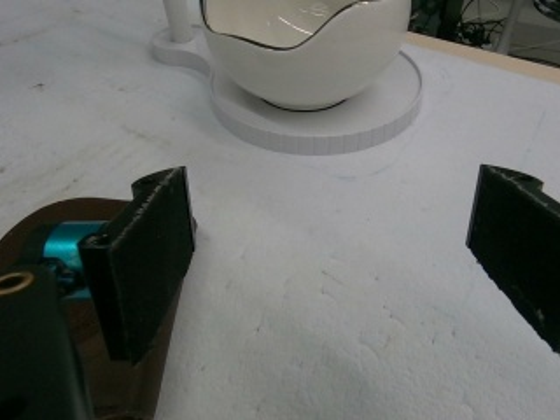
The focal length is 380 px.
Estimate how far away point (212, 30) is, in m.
0.224
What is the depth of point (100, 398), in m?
0.127
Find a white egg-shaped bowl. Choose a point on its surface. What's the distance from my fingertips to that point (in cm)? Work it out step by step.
Where the fingertips would meet: at (330, 231), depth ≈ 11.2 cm
White egg-shaped bowl: at (301, 49), depth ≈ 20.5 cm
Forward = object depth - fingertip depth = 20.5 - 11.2 = 9.3 cm
Right of the fingertips ≈ -0.8 cm
Down from the fingertips ≈ -9.3 cm
Total distance = √(forward² + right² + down²) = √(9.3² + (-0.8)² + (-9.3)²) = 13.2 cm
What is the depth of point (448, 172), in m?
0.240
